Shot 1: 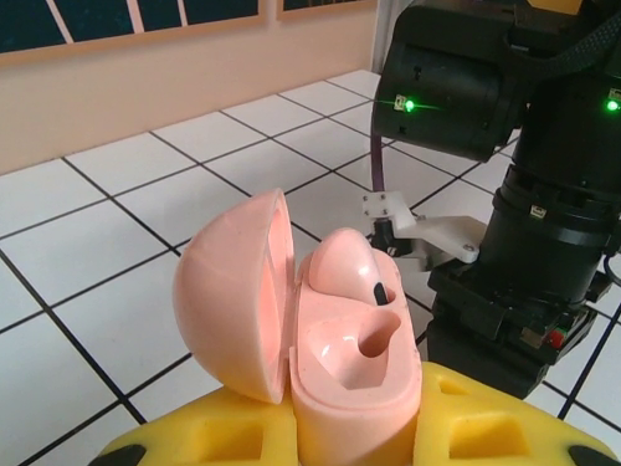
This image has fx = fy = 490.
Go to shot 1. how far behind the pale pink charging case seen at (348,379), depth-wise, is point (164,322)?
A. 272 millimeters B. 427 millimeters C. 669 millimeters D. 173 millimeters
A. 272 millimeters

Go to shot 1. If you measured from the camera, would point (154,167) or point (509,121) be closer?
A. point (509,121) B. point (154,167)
A. point (509,121)

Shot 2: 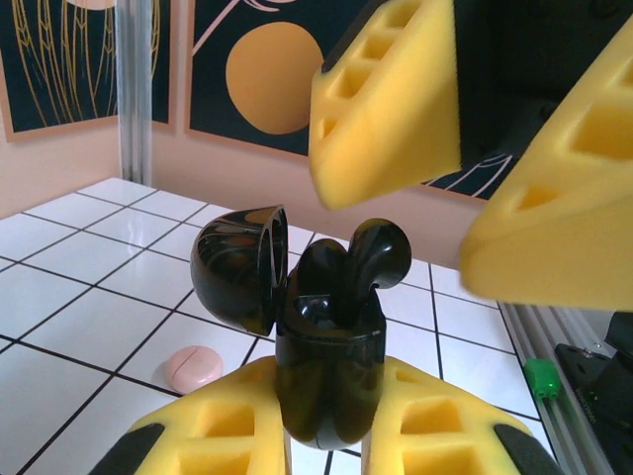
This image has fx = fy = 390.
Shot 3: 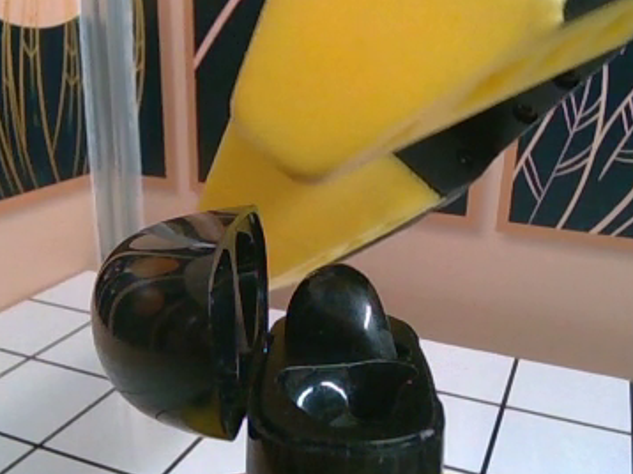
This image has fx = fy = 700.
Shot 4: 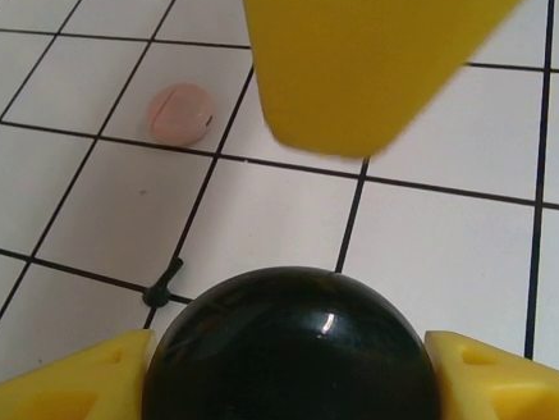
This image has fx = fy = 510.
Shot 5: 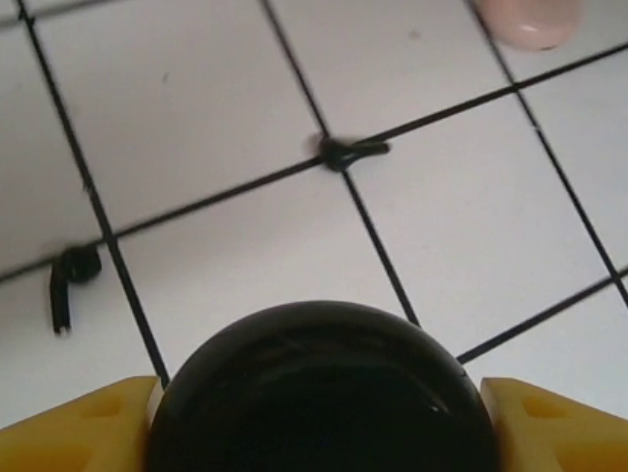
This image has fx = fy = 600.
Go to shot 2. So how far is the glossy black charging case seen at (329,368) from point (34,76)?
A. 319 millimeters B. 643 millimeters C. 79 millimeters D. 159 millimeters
B. 643 millimeters

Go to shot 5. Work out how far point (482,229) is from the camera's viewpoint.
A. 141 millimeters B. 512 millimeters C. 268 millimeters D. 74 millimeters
C. 268 millimeters

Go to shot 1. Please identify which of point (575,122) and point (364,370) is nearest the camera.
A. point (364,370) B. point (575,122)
A. point (364,370)

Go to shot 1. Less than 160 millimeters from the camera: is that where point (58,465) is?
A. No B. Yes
A. No

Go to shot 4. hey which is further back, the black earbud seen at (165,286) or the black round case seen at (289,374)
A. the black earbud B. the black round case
A. the black earbud

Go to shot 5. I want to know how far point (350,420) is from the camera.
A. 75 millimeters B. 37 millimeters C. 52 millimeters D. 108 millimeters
A. 75 millimeters

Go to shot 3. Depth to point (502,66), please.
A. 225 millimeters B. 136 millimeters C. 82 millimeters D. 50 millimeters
C. 82 millimeters

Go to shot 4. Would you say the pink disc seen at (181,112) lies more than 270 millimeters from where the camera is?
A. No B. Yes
B. Yes

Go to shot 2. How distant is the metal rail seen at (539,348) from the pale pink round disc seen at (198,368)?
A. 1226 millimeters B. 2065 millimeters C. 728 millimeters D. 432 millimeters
D. 432 millimeters

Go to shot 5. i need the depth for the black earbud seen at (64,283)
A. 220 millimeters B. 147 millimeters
A. 220 millimeters

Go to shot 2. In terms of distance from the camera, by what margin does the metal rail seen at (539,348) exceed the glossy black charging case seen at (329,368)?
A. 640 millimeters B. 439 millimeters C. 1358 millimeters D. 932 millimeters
B. 439 millimeters

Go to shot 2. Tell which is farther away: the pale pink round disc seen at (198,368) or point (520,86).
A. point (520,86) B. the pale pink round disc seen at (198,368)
B. the pale pink round disc seen at (198,368)

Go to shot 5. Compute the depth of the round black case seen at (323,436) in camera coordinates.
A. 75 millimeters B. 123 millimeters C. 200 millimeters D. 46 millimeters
A. 75 millimeters

